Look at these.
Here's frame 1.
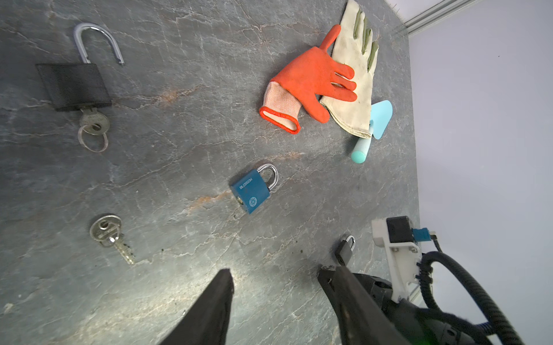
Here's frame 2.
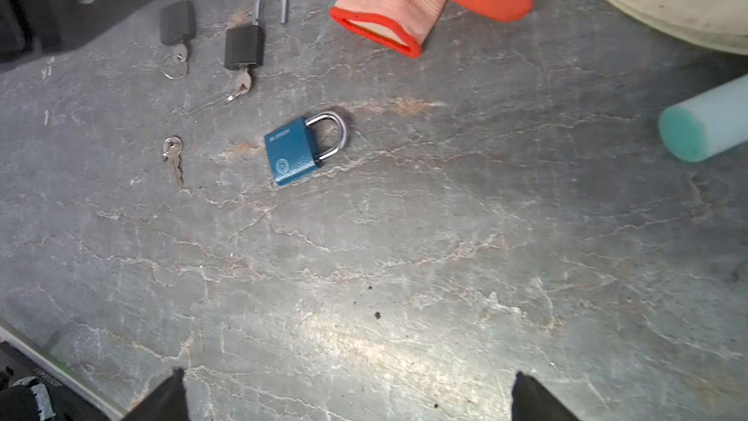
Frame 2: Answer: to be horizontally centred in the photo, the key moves right.
